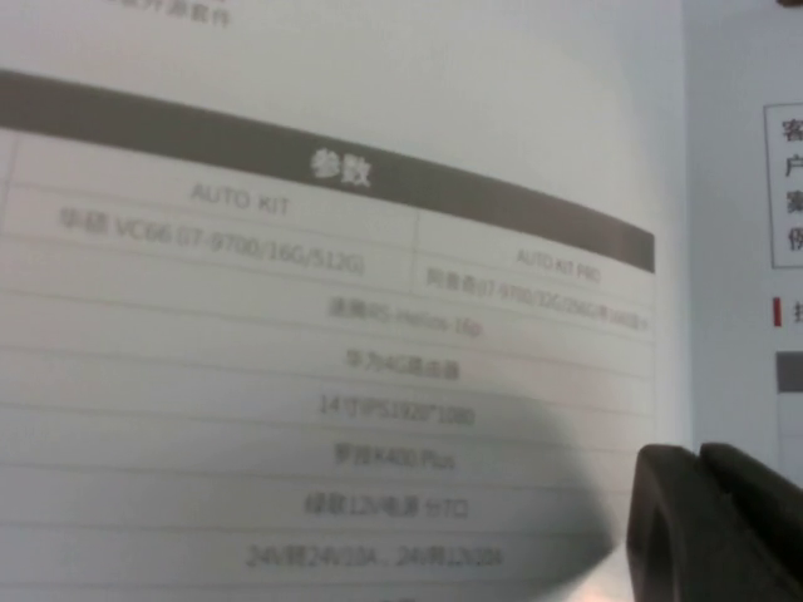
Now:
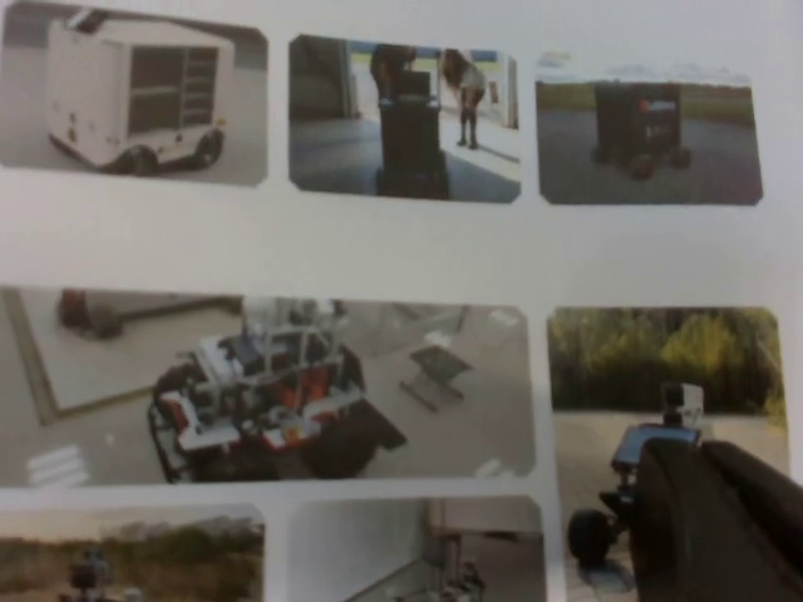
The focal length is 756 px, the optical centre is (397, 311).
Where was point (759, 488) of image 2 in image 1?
on the gripper
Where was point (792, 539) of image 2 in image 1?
on the gripper
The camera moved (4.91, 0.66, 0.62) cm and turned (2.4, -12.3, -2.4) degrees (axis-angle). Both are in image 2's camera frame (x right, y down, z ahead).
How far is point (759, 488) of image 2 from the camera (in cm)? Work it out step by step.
In image 1: it moves with the camera, so can't triangulate
Depth by eye: about 9.5 cm
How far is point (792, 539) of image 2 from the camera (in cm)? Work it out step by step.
In image 1: it moves with the camera, so can't triangulate
Depth by eye: about 8.5 cm
